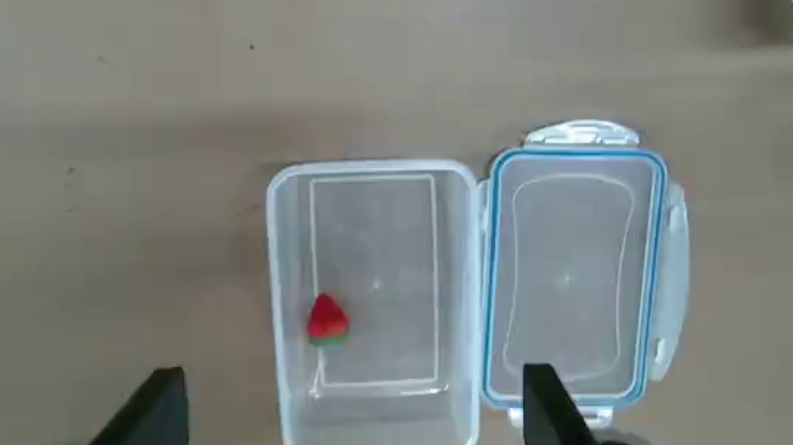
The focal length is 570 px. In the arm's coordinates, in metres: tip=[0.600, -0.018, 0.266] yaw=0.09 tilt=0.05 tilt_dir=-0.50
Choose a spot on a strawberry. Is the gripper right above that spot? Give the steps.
Strawberry: at (329, 320)
Spot straight below the gripper: (366, 194)
Gap right in the picture ~ -0.028 m
Gap up in the picture ~ -0.090 m
Picture right, in the arm's axes = (cos(yaw), sin(yaw)) = (cos(0.09), sin(0.09)) = (0.996, 0.090)
Picture up, in the arm's axes = (-sin(yaw), cos(yaw)) = (-0.090, 0.996)
Move = gap right * picture right + gap up * picture up = -0.028 * (0.996, 0.090) + (-0.090) * (-0.090, 0.996) = (-0.020, -0.092) m
Goal = tip + move = (0.600, -0.018) + (-0.020, -0.092) = (0.580, -0.110) m
Length of the move = sqrt((-0.020)**2 + (-0.092)**2) = 0.094 m
Lined up (within 0.02 m)? 0.094 >= 0.02, so no
